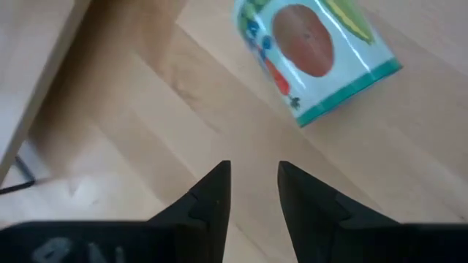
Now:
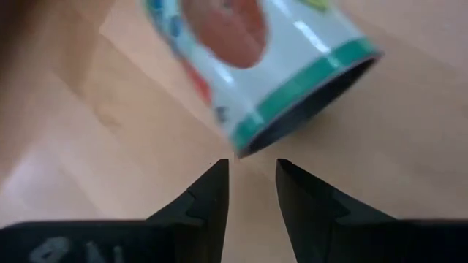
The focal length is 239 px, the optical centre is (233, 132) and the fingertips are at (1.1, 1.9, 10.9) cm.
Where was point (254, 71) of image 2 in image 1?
[323, 79]
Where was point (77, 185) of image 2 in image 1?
[162, 144]
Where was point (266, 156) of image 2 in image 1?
[314, 126]
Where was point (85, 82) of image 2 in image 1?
[164, 63]
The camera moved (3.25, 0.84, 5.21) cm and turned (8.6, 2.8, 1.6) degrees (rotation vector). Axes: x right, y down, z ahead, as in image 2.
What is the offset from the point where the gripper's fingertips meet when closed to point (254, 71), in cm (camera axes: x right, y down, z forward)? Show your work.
Match in image 1: (323, 79)
Lens distortion: small
Without the rotation = (323, 79) rotated by (-8.6, -2.8, -1.6) degrees = (307, 114)
Parallax in x = 307 - 254 = 53 px
Pixels from centre = 307 - 233 = 74 px
Depth = (focal length * move right - pixels from centre * move ahead) / parallax = (239 * 3.25 - 74 * 5.21) / 53 = (776.75 - 385.54) / 53 = 391.21 / 53 = 7.4 cm
Right of the camera = (x - centre x) * depth / focal length = (254 - 233) * 7.4 / 239 = 0.7 cm
Down from the camera = (y - centre y) * depth / focal length = (71 - 132) * 7.4 / 239 = -1.9 cm
From the fingertips = (right, down, depth) - fingertips = (0.7, -1.9, 7.4) - (1.1, 1.9, 10.9) = (-0.4, -3.8, -3.5) cm
If I closed now, would that point be between the fingertips? no
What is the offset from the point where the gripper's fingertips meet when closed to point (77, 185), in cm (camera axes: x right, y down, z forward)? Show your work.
Match in image 1: (162, 144)
Lens distortion: small
Without the rotation = (162, 144) rotated by (-8.6, -2.8, -1.6) degrees = (148, 183)
Parallax in x = 148 - 77 = 71 px
Pixels from centre = 148 - 233 = -85 px
Depth = (focal length * move right - pixels from centre * move ahead) / parallax = (239 * 3.25 - (-85) * 5.21) / 71 = (776.75 - (-442.85)) / 71 = 1219.6 / 71 = 17.2 cm
Right of the camera: about -11.5 cm
Down from the camera: about 3.9 cm
From the fingertips = (right, down, depth) - fingertips = (-11.5, 3.9, 17.2) - (1.1, 1.9, 10.9) = (-12.6, 2.0, 6.3) cm
If I closed now, would that point be between the fingertips? no
